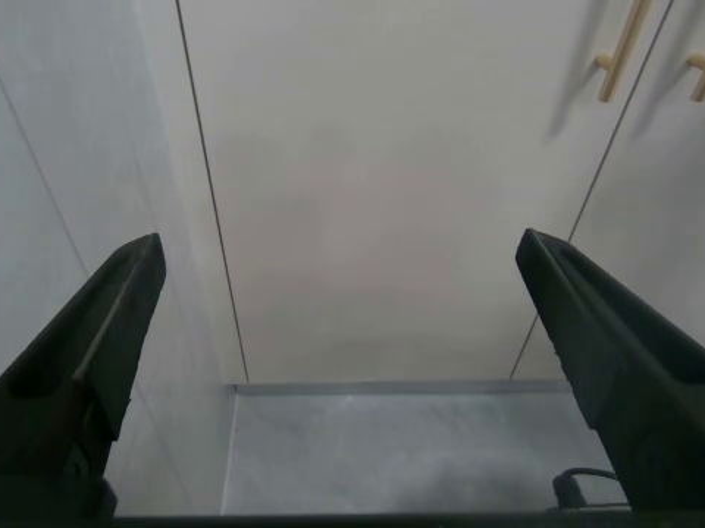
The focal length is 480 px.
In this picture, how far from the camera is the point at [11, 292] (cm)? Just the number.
20
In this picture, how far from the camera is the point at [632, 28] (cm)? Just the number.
39
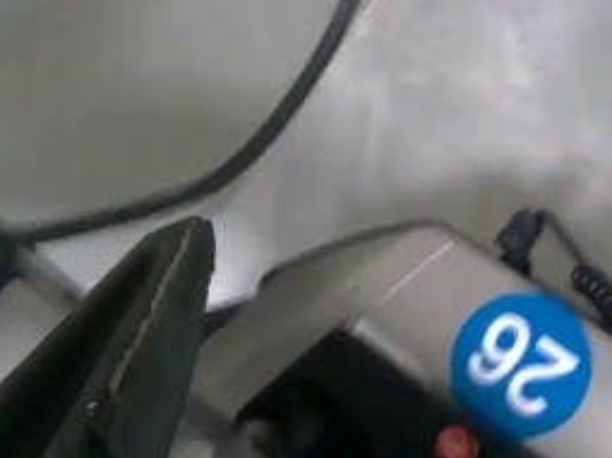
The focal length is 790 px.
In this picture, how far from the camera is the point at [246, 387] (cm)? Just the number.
75
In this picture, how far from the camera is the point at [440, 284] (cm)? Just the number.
73
